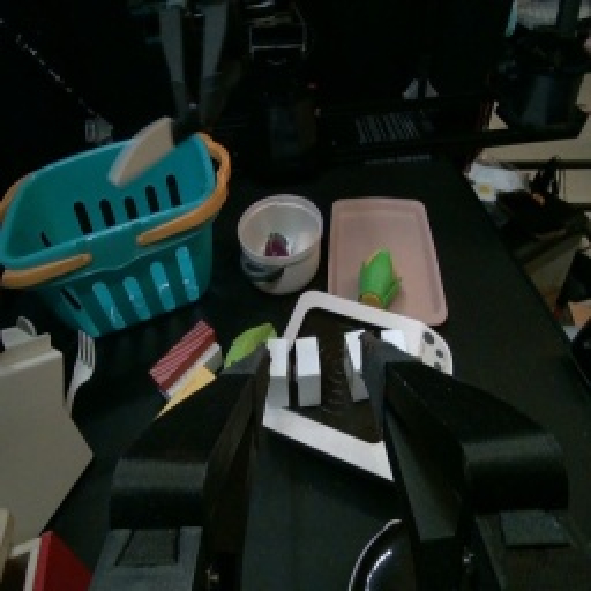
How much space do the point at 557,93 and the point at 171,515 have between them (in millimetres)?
724

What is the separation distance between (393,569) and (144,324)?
319mm

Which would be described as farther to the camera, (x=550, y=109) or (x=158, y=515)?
(x=550, y=109)

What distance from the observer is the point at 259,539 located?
0.899 feet

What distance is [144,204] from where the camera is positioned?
0.475m

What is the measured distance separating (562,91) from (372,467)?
0.581 m

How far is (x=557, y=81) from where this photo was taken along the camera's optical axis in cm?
56.3

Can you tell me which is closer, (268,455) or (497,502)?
(497,502)

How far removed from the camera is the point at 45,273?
12.48 inches

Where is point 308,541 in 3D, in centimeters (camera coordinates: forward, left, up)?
(27.0, -0.9, -13.7)

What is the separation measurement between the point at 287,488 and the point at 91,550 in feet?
0.509

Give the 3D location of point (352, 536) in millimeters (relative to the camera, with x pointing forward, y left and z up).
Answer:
(270, -42, -135)

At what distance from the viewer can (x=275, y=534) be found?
0.902ft

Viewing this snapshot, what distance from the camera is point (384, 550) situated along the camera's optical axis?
251 mm

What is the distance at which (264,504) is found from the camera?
0.289 m

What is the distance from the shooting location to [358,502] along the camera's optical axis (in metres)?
0.284

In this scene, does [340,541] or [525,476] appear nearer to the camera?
[525,476]
